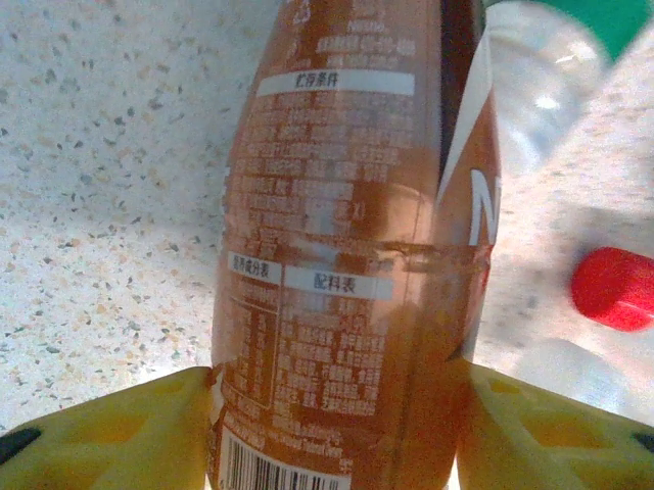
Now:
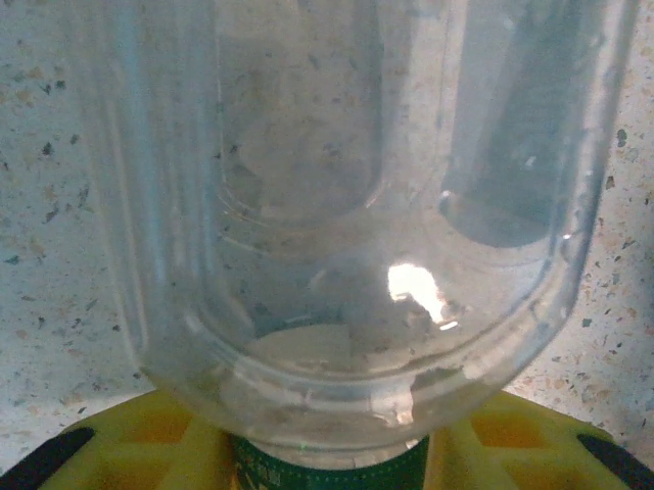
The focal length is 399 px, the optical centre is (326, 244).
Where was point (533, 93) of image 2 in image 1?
out of view
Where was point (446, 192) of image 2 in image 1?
out of view
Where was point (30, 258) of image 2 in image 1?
out of view
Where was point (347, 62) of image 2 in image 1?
out of view
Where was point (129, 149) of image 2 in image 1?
out of view
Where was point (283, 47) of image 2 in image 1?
out of view
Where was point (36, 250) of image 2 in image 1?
out of view
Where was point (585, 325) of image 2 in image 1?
out of view
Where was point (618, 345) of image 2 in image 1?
out of view
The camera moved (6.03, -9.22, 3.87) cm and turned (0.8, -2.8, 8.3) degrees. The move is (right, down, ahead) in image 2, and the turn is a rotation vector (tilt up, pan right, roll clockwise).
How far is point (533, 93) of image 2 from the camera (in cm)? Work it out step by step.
Match in image 1: out of view, so can't triangulate
Depth ≈ 9.8 cm
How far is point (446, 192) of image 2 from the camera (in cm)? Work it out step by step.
Match in image 1: out of view, so can't triangulate
Depth ≈ 9.9 cm
